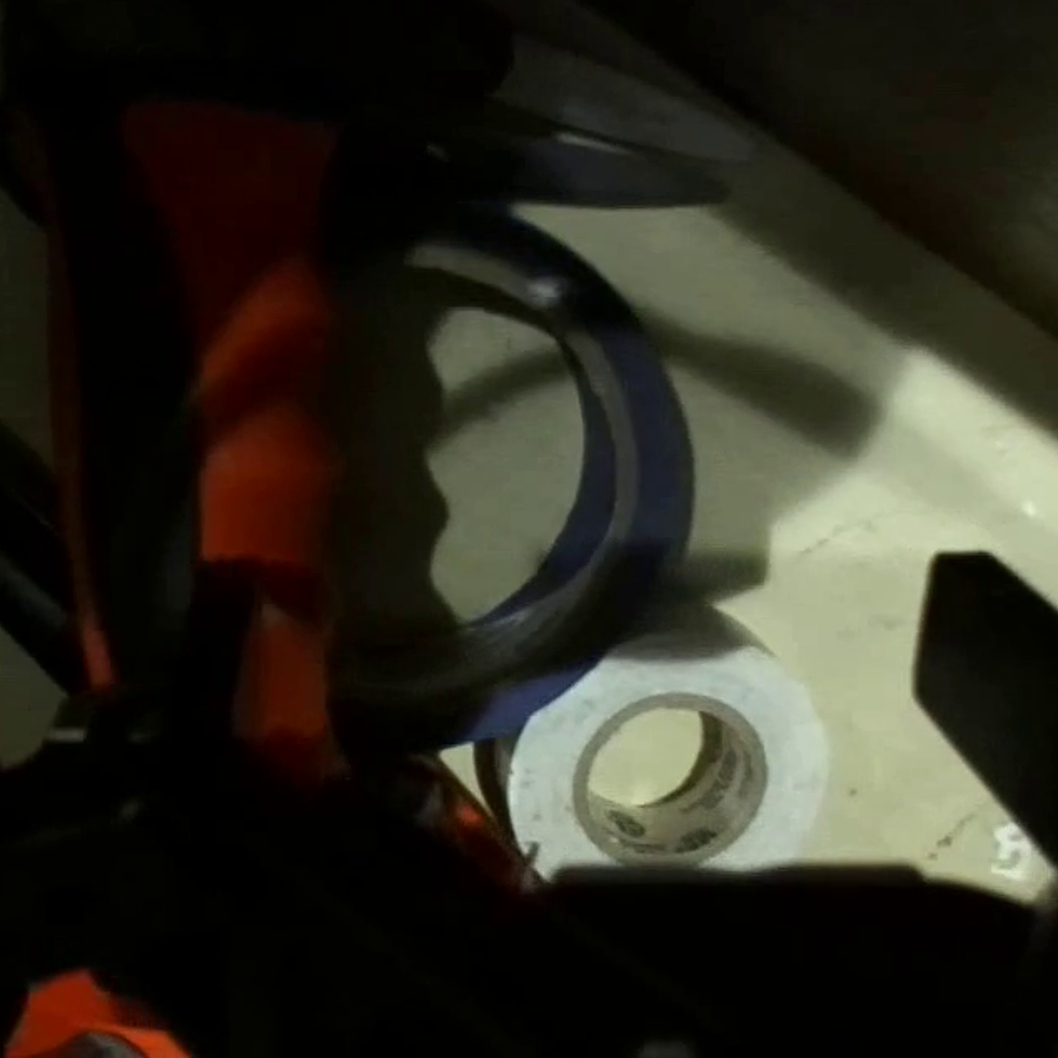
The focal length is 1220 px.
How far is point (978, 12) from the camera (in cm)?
12.7
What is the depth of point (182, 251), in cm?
15.6
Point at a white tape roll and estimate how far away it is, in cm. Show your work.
Pixel: (731, 821)
Edges: (510, 752), (827, 744)
Size in the image = √((827 − 510)² + (752 − 744)²) = 317 px
Actual size ≈ 5.8 cm
Distance from the camera = focal length × actual size ÷ size in the image = 1220 × 5.8 ÷ 317 = 22.3 cm
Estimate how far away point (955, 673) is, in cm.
15.2
